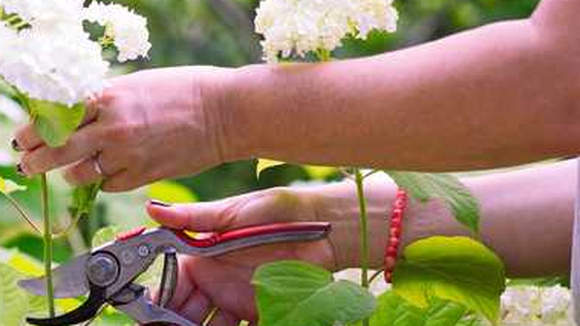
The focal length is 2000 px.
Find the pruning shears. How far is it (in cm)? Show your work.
Pixel: (136, 302)
Edges: (20, 283), (326, 234)
Apparent span = √((326 − 20)² + (283 − 234)²) = 310 px
Real span ≈ 20.7 cm
Distance from the camera = focal length × real span / apparent span = 2000 × 20.7 / 310 = 133.5 cm
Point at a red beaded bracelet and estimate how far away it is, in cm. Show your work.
Pixel: (394, 233)
Edges: (386, 280), (401, 189)
Apparent span = √((401 − 386)² + (280 − 189)²) = 92 px
Real span ≈ 6.5 cm
Distance from the camera = focal length × real span / apparent span = 2000 × 6.5 / 92 = 141.3 cm
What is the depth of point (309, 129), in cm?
122.9
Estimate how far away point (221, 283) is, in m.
1.428
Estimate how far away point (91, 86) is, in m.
1.199
